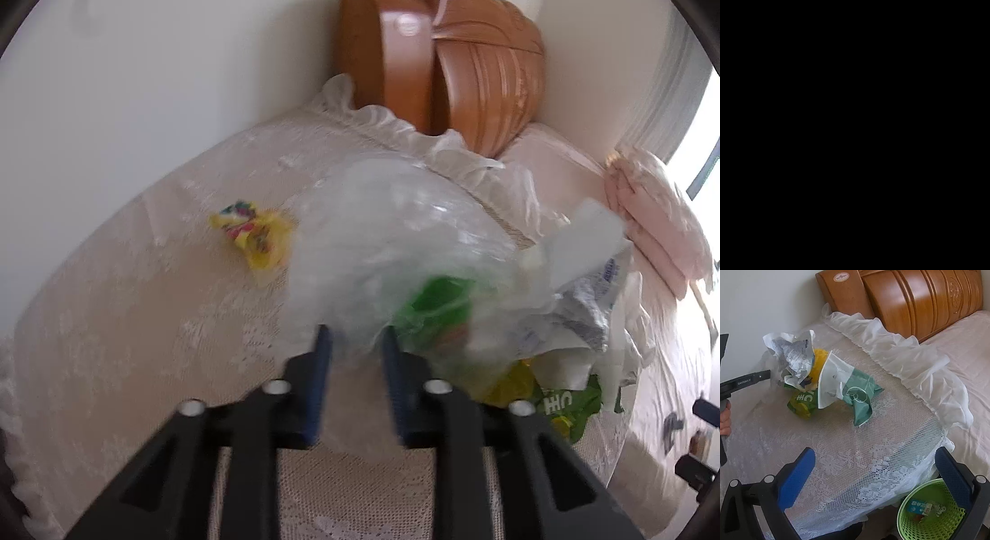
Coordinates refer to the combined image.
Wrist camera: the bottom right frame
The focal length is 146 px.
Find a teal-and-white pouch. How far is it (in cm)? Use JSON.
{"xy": [856, 391], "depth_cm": 18.9}
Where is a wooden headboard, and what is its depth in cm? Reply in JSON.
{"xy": [922, 293], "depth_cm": 50.6}
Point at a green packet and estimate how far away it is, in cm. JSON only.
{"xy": [801, 402], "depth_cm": 21.3}
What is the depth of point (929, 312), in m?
0.60
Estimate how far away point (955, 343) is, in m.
0.69
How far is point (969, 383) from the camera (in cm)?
55.6
